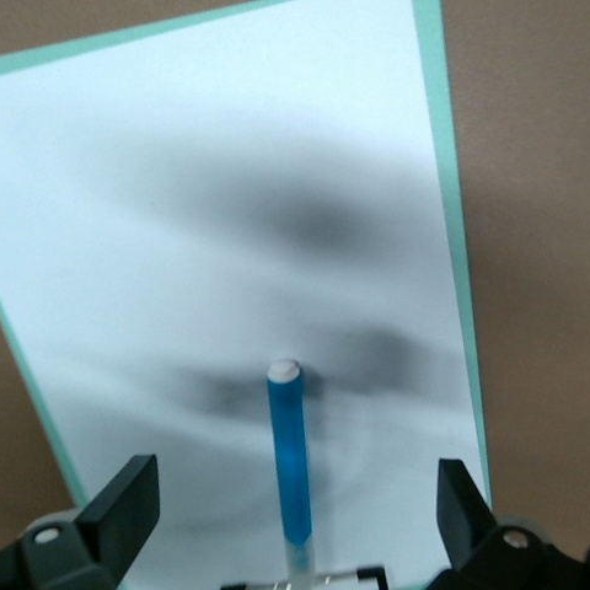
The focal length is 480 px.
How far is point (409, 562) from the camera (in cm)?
26.6
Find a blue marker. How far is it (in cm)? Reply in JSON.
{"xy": [288, 455], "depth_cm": 23.1}
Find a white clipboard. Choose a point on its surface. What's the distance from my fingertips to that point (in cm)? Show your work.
Where the fingertips would meet: at (302, 470), depth: about 16.4 cm
White clipboard: at (207, 245), depth: about 21.5 cm
Ahead = object depth - fingertip depth = 21.5 - 16.4 = 5.1 cm
Right of the fingertips: about -4.6 cm
Down from the fingertips: about -8.3 cm
Straight-line distance = sqrt(ahead^2 + right^2 + down^2) = sqrt(5.1^2 + (-4.6)^2 + (-8.3)^2) = 10.8 cm
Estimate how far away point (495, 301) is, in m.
0.223
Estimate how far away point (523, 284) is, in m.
0.221
